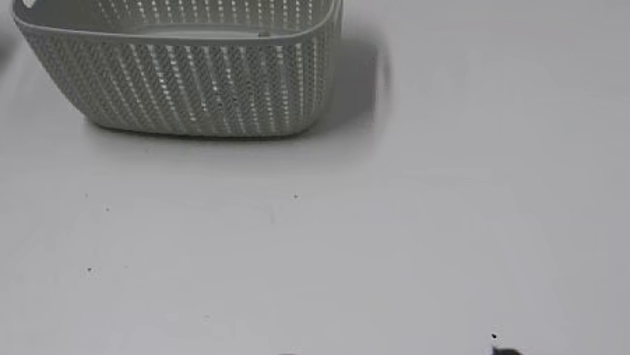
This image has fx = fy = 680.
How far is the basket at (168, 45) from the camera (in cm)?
41.8
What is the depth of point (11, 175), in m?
0.464
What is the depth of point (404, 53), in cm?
55.0
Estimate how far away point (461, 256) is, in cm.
42.2
